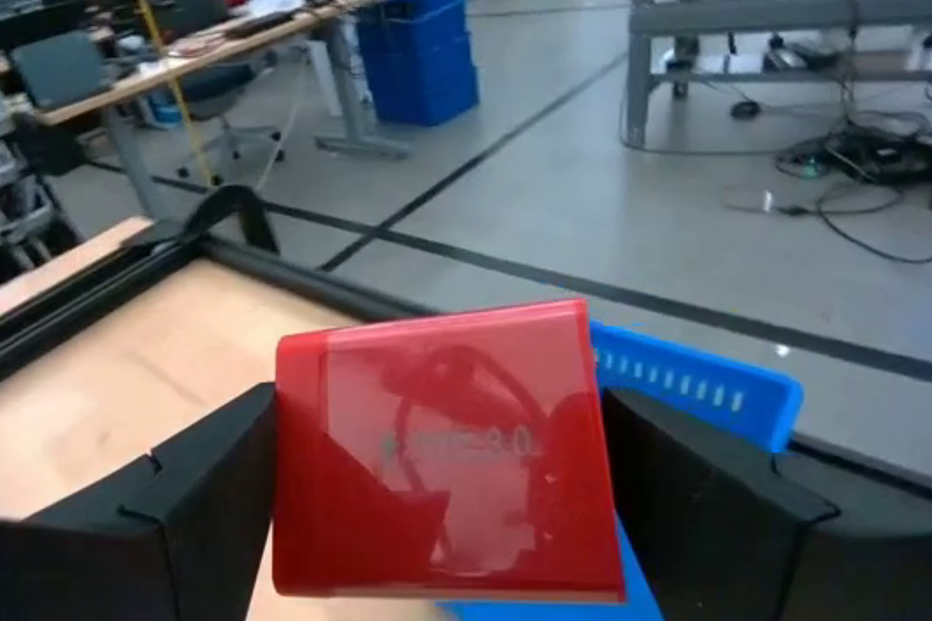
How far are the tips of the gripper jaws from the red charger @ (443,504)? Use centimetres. Looks like 2.7 centimetres.
